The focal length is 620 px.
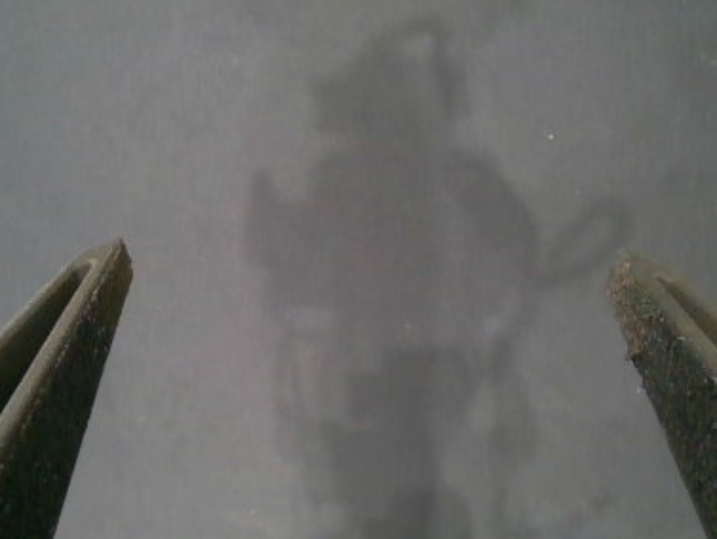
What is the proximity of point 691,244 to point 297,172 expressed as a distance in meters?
0.182

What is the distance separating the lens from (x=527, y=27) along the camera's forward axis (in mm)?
264

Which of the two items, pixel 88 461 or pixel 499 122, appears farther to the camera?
pixel 88 461

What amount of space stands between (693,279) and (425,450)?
0.508ft

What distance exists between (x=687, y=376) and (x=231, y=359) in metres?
0.252

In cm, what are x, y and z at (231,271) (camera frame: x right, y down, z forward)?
(-6.4, 0.1, 30.4)

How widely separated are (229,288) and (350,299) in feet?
0.201

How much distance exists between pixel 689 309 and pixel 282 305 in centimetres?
22.1

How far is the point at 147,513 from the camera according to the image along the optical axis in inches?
13.97

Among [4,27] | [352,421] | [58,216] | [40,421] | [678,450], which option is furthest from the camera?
[352,421]

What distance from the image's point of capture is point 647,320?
4.51 inches

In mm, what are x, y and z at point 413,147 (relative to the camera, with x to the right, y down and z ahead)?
(24, -55, 281)

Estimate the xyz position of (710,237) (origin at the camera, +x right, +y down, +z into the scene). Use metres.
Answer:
(0.157, -0.014, 0.287)

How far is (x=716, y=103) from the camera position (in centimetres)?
27.0

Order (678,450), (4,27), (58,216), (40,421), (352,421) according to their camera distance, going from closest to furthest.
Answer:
(40,421) → (678,450) → (4,27) → (58,216) → (352,421)

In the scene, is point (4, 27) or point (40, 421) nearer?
point (40, 421)

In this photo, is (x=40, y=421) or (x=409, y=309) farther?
(x=409, y=309)

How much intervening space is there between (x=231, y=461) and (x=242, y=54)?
215mm

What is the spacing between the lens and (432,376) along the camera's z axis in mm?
317

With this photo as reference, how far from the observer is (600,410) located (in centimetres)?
31.7

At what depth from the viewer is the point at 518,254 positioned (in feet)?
0.965

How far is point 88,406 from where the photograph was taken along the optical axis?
101 millimetres

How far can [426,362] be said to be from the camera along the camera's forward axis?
31.5 cm
